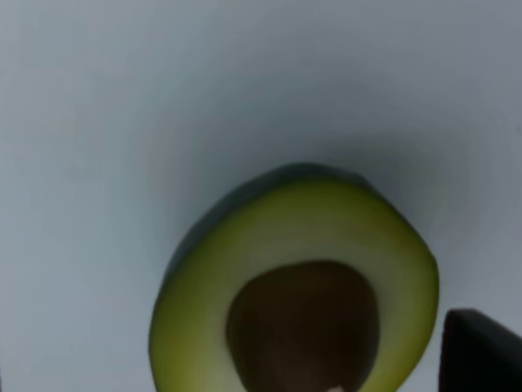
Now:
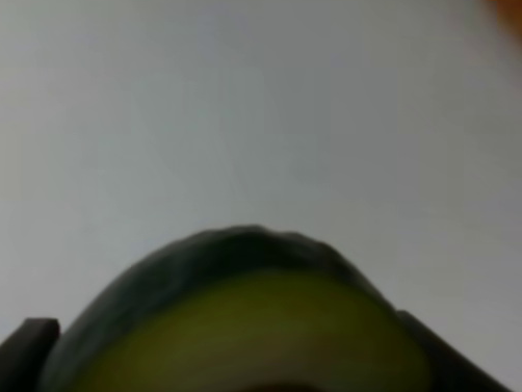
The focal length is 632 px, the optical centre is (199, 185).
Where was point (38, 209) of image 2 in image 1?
out of view
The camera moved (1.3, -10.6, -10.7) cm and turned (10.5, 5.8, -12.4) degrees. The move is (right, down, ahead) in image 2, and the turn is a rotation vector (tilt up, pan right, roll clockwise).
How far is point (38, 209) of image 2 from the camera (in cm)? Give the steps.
Same point in image 1: out of view, so can't triangulate
Depth ≈ 27.2 cm
